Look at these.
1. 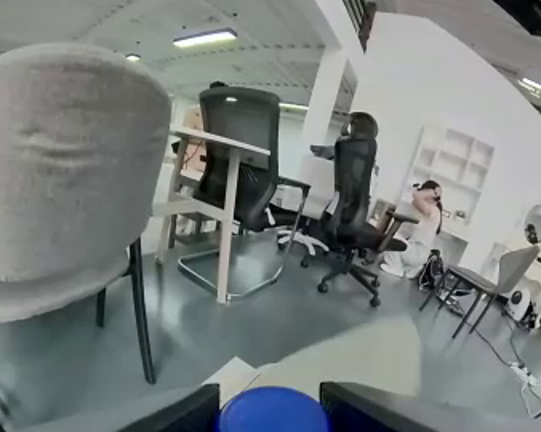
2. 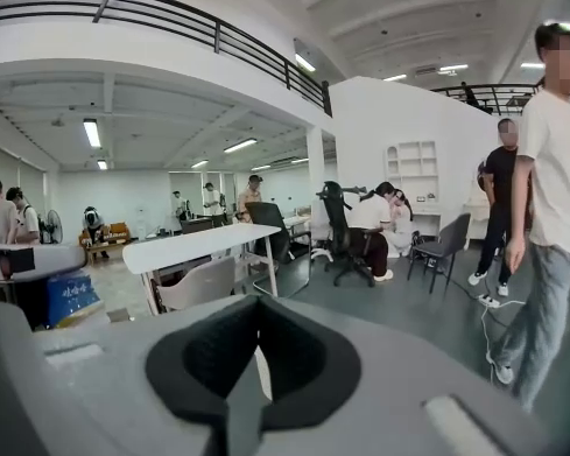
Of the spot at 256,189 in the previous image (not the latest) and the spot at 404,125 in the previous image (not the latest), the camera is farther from the spot at 404,125 in the previous image (not the latest).
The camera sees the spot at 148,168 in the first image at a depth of 33.9 cm.
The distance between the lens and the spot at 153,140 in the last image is 314.7 cm.
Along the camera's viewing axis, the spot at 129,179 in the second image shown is 428.7 cm out.
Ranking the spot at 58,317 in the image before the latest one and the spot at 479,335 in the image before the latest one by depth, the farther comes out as the spot at 479,335 in the image before the latest one.
